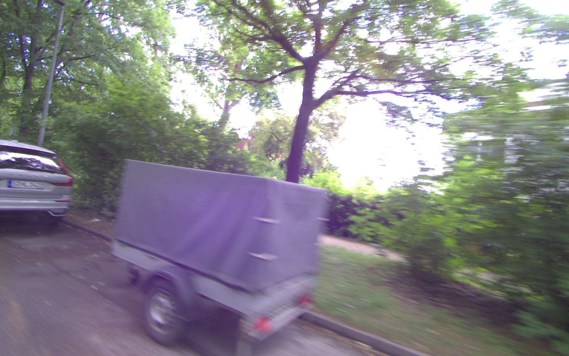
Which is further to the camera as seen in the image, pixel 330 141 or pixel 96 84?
pixel 330 141

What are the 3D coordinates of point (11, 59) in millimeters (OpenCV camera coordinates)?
(-11027, -4893, 11744)

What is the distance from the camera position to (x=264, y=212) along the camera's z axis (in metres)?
2.30

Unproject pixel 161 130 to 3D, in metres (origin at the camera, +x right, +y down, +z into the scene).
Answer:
(-3.40, -1.46, 7.97)

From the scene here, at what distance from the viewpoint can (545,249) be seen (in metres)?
3.14

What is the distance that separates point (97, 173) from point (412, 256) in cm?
801

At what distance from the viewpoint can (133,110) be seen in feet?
24.4

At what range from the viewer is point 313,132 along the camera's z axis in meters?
16.2

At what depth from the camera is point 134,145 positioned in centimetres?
741

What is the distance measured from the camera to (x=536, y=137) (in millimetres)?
3093

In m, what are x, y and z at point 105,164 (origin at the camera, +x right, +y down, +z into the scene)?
(-5.07, -0.58, 8.24)

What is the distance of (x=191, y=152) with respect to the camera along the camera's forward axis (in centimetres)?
779

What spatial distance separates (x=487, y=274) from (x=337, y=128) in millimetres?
12299

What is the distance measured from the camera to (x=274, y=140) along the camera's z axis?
17.2 m

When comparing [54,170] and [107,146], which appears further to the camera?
[107,146]

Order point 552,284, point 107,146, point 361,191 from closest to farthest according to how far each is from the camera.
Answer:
point 552,284
point 107,146
point 361,191

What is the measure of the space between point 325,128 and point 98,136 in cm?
1233

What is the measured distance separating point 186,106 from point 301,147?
22.6ft

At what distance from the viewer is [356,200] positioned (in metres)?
10.7

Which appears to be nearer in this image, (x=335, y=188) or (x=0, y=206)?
(x=0, y=206)

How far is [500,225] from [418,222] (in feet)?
6.37

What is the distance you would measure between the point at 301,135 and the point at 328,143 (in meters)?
10.5

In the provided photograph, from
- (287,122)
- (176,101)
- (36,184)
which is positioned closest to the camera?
(36,184)
